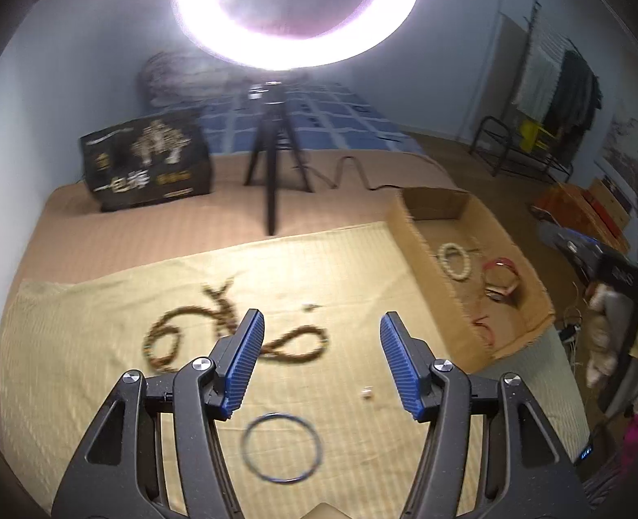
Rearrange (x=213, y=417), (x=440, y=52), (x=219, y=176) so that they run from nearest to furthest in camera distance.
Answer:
1. (x=213, y=417)
2. (x=219, y=176)
3. (x=440, y=52)

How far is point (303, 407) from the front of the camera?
20.6 cm

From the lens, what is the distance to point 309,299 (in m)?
0.283

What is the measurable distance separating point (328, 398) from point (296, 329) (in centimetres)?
7.9

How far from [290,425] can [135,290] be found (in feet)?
0.782

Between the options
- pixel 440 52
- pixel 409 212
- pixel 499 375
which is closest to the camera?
pixel 499 375

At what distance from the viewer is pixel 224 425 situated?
0.183 m

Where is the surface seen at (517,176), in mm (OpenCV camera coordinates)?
(1697, -694, 1566)

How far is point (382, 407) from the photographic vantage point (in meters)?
0.211

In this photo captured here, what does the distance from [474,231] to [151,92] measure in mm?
1192

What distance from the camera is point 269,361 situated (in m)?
0.230

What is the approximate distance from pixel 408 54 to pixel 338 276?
1.723 metres

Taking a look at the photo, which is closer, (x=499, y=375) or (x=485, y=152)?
(x=499, y=375)

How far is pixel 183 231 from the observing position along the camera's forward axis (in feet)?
1.080

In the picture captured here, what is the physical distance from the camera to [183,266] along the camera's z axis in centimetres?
28.7

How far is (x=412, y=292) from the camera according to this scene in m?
0.303

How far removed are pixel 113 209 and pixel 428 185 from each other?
634 millimetres

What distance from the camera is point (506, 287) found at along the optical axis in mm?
297

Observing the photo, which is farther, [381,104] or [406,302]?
[381,104]

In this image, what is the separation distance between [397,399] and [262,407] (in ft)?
0.433

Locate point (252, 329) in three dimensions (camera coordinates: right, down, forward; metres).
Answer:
(-0.029, 0.030, 0.103)

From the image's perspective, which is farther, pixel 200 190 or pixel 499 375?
pixel 200 190

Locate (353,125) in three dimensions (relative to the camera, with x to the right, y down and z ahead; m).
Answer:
(0.109, -0.421, 0.711)
